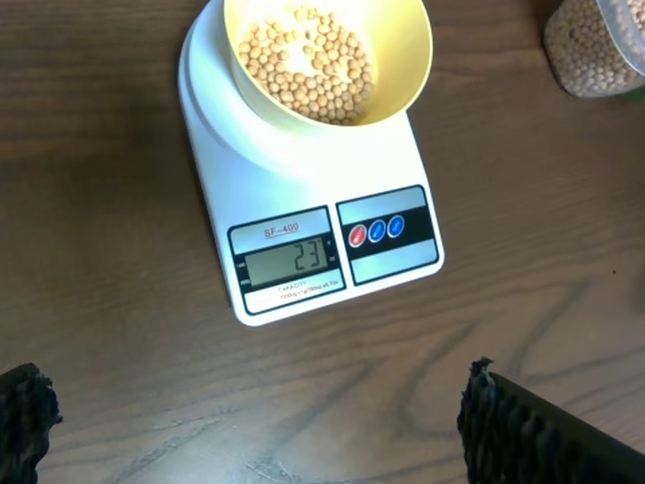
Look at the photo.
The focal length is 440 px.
> How far forward must the end effector still travel before its fingertips draw level with the white scale at pixel (325,256), in cm? Reply in plain English.
Approx. 17.5 centimeters.
> Distance the end effector must still advance to draw level with the pale yellow bowl at pixel (328,57), in cm? Reply in plain English.
22.7 centimeters from the fingertips.
> What planar move lines the claw up with the pale yellow bowl at pixel (328,57), no forward motion, in cm? Reply in plain English.
Jog 4.2 centimeters to the right and 5.7 centimeters up.
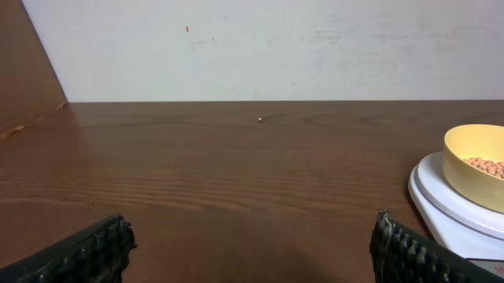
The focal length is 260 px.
> How far forward must the end effector still travel before its fingertips draw level with the single stray bean at pixel (260,119), in cm? Reply in plain English.
Approx. 43.0 centimeters.
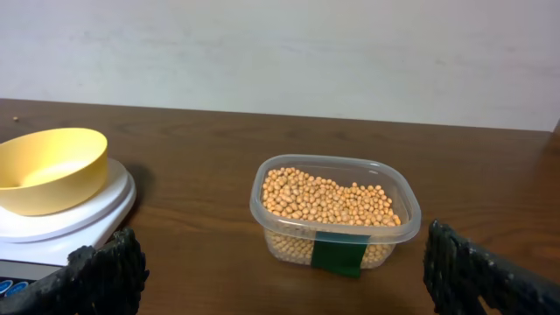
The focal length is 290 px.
> How far forward must the end effector still travel before its fingertips draw level with the beans, in cm? Reply in plain English.
Approx. 18.1 centimeters.
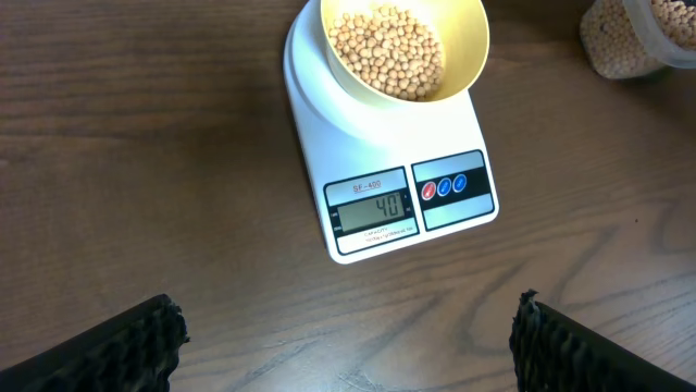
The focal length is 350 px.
> How far forward must the end effector still travel before its fingertips draw level with the pale yellow bowl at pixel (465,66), in cm? Reply in plain English.
Approx. 19.9 centimeters.
